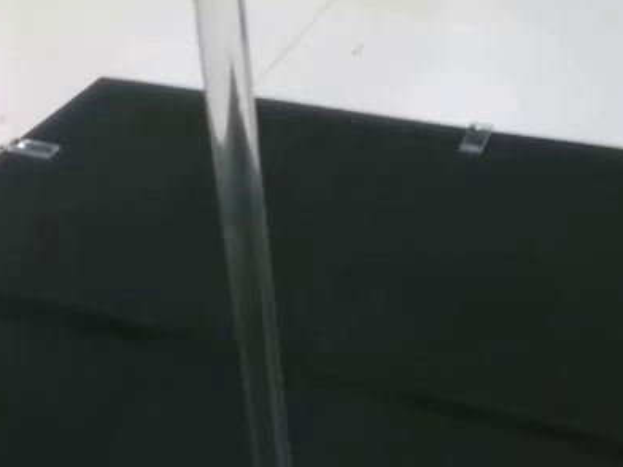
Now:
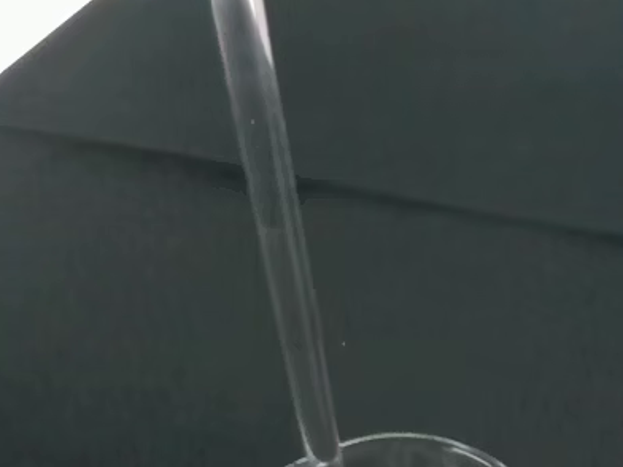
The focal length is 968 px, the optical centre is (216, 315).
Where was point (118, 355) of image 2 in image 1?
out of view
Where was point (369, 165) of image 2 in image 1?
[223, 325]
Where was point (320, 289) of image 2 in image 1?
[179, 430]
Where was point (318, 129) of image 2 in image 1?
[183, 291]
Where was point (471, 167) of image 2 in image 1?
[304, 331]
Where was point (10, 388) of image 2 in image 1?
out of view
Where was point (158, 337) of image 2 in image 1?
out of view
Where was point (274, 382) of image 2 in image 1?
out of view
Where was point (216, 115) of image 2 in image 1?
[98, 273]
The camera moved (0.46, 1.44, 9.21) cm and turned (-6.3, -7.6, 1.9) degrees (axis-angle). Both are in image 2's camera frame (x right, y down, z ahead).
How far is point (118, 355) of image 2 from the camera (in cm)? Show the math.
Match in image 1: out of view, so can't triangulate
Depth by eye ≈ 39.8 cm
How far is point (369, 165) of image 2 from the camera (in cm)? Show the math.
Match in image 1: (223, 325)
Lens distortion: small
Without the rotation = (223, 325) rotated by (6.3, 7.6, -1.9) degrees = (351, 215)
Parallax in y = 215 - 165 = 50 px
Pixels from centre = 215 - 315 = -100 px
Depth = (focal length · move down - pixels from centre · move ahead) / parallax = (968 · 1.44 - (-100) · 9.21) / 50 = (1393.92 - (-921)) / 50 = 2314.92 / 50 = 46.3 cm
